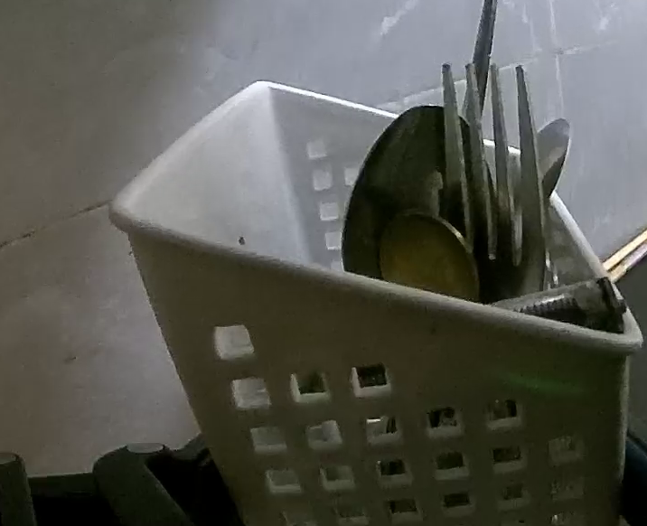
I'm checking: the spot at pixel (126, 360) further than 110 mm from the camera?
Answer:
yes
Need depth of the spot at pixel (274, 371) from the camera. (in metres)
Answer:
~0.100 m
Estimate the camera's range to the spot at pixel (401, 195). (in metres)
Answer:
~0.140 m
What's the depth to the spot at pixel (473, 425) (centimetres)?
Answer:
~9.7 cm
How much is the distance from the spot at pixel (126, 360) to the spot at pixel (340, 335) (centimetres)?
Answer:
~17.7 cm
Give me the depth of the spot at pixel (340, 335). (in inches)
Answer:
~3.8 in
